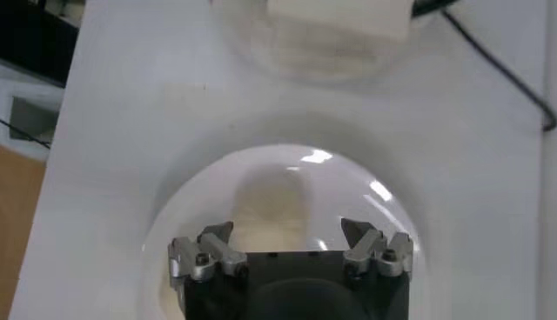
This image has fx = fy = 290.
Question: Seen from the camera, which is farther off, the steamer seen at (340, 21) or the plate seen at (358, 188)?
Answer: plate

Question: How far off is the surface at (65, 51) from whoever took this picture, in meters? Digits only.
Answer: 0.759

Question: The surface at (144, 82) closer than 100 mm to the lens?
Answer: no

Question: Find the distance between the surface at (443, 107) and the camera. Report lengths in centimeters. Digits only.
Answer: 36.6

